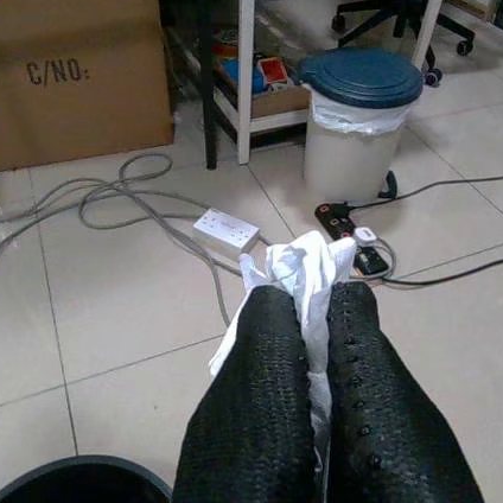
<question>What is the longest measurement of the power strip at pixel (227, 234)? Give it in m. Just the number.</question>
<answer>0.14</answer>
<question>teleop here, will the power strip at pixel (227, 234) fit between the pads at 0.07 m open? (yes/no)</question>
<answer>no</answer>
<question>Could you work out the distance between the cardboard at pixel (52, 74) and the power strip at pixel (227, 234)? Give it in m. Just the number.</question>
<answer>0.56</answer>
